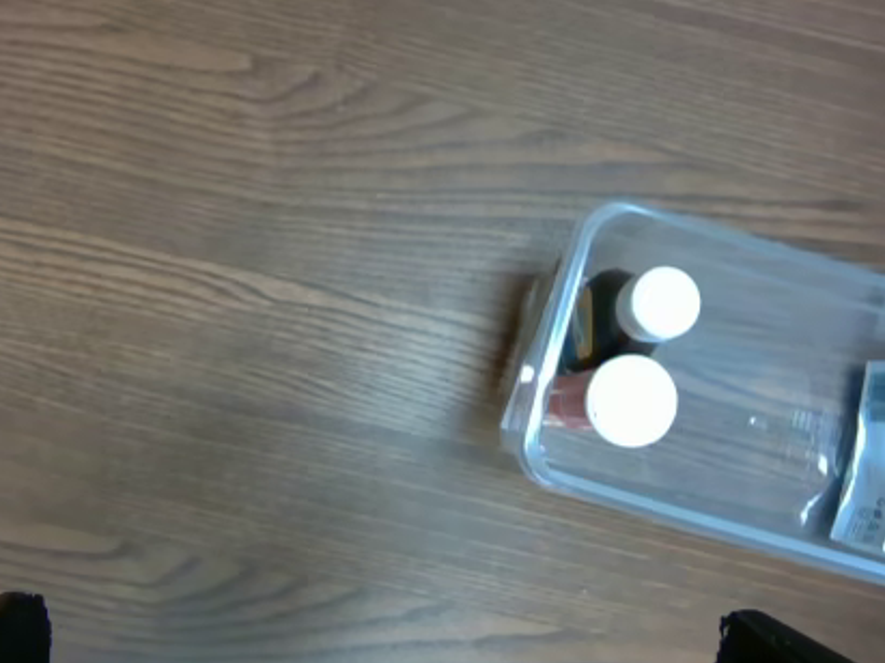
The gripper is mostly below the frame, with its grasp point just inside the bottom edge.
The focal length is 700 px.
Does the bottle located at x=638, y=311 lie on the left-hand or right-hand side of the gripper?
A: right B: left
A
By how much should the gripper move forward to bring its tips level with the bottle located at x=638, y=311?
A: 0.13 m B: 0.20 m
B
